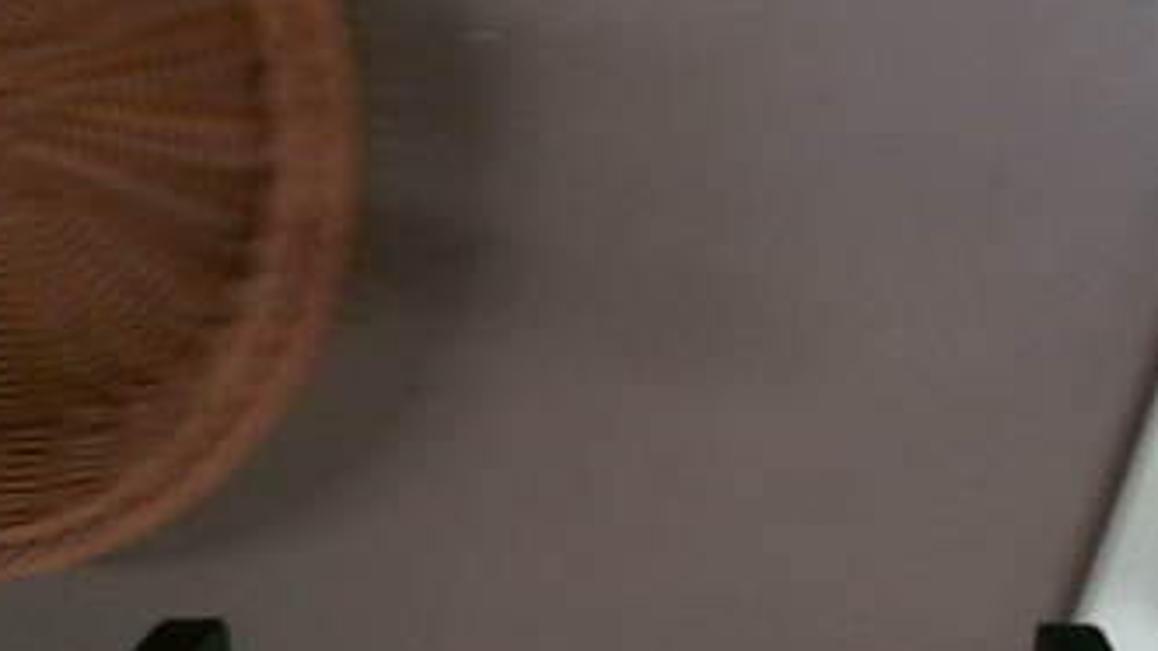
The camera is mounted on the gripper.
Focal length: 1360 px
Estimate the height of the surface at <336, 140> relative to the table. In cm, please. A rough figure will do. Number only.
5
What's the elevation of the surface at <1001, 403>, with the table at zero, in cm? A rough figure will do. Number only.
0
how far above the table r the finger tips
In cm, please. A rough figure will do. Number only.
29
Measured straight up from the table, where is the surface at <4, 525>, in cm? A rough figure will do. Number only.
5
